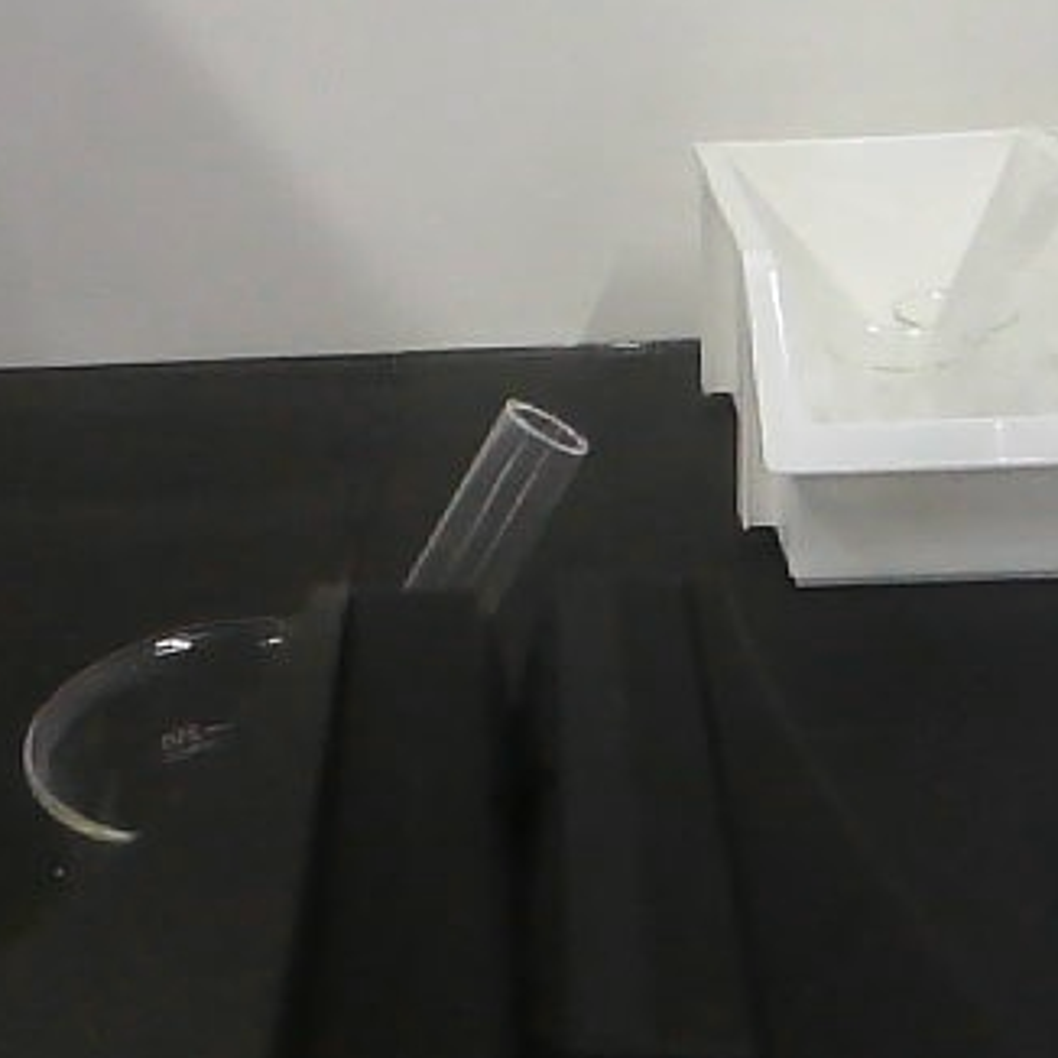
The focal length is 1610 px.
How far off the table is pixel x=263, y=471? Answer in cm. Roughly 0 centimetres
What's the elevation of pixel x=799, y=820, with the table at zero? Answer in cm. Roughly 22 centimetres
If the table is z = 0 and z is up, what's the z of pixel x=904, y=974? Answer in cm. Roughly 22 centimetres
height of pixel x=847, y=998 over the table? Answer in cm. Roughly 22 centimetres
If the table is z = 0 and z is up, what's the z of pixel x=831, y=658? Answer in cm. Roughly 0 centimetres
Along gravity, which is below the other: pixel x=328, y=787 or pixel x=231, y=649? Pixel x=231, y=649
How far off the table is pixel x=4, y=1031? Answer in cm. Roughly 23 centimetres
